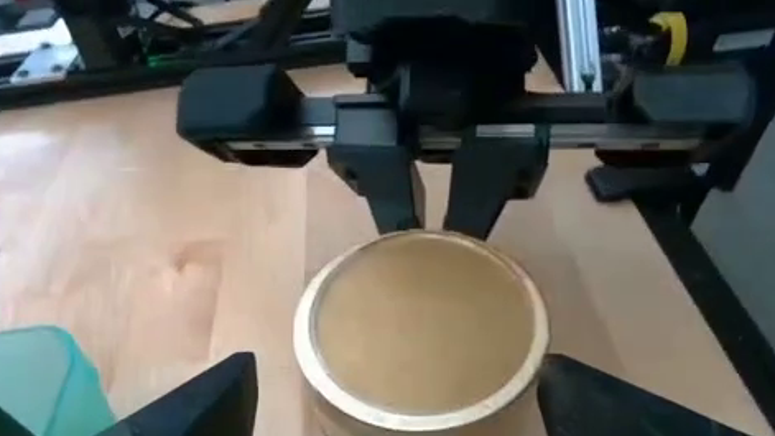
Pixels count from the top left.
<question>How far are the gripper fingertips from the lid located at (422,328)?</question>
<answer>about 1.7 cm</answer>
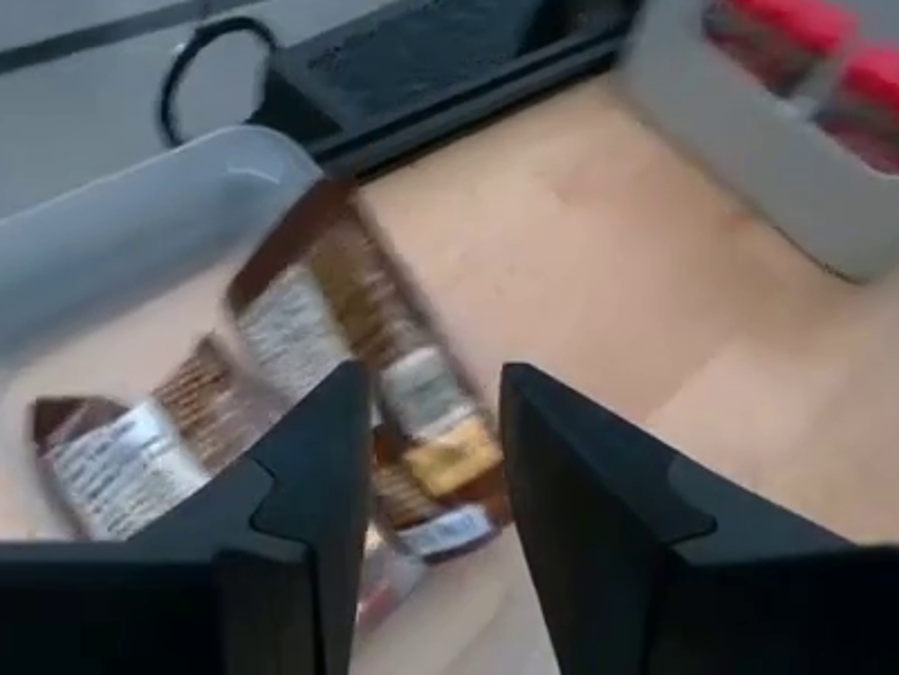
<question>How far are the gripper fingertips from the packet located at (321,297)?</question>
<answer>about 13.2 cm</answer>
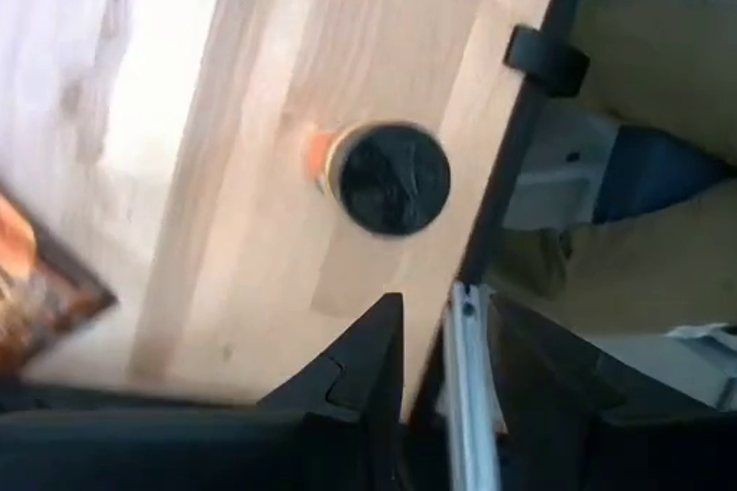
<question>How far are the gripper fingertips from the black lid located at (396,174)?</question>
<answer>about 7.6 cm</answer>
